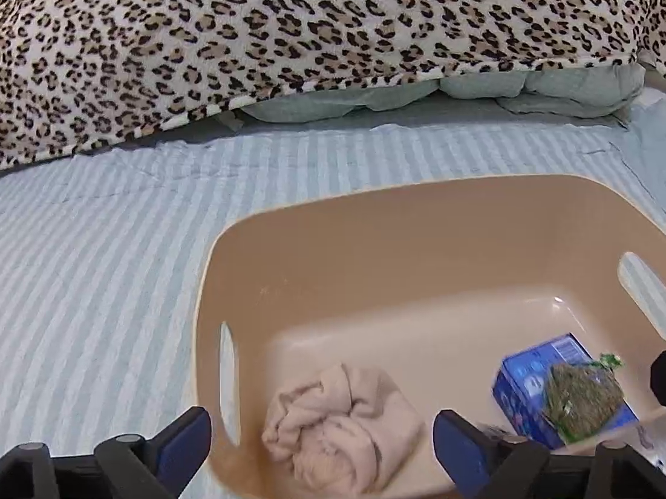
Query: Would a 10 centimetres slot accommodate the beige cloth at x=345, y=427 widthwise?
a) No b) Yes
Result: b) Yes
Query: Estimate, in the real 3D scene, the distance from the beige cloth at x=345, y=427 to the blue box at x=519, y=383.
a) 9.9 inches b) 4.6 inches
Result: b) 4.6 inches
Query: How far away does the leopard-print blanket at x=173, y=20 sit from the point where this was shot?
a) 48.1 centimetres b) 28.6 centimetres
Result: a) 48.1 centimetres
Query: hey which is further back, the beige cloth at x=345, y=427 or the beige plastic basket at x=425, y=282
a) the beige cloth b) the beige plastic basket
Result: b) the beige plastic basket
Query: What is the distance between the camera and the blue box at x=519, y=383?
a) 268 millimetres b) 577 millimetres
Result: a) 268 millimetres
